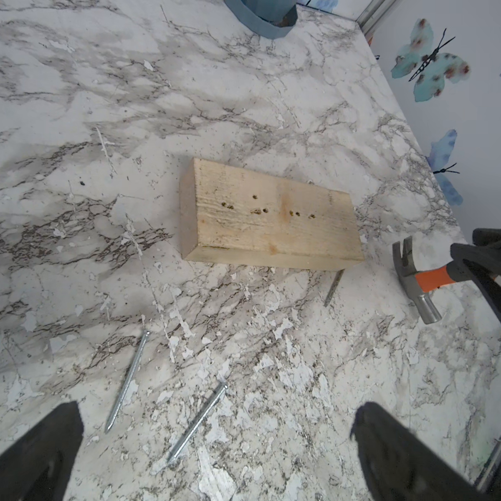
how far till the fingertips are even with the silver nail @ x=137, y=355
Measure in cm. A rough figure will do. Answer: 10
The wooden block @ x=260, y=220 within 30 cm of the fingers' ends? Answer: yes
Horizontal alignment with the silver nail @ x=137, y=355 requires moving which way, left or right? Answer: left
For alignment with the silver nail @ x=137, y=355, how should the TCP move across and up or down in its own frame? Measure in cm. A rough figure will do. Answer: 6 to the left and 7 down
